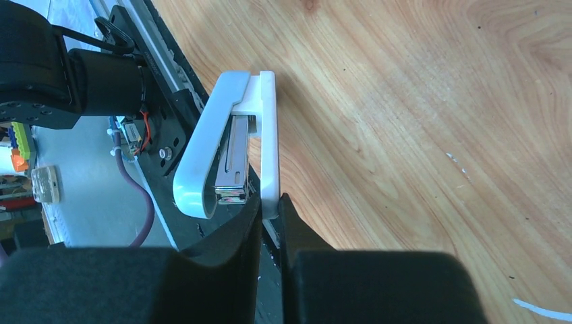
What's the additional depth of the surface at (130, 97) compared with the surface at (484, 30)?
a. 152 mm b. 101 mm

a

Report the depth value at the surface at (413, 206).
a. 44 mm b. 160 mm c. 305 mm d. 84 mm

b

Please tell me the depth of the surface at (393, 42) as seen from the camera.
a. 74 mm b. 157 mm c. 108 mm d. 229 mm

b

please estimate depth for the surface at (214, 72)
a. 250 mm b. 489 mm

a

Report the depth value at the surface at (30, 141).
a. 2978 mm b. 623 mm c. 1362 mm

b

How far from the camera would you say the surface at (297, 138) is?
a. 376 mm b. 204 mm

b

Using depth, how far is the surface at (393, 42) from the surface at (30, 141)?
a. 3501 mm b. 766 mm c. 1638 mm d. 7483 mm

b

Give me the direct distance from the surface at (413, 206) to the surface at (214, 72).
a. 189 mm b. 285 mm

a

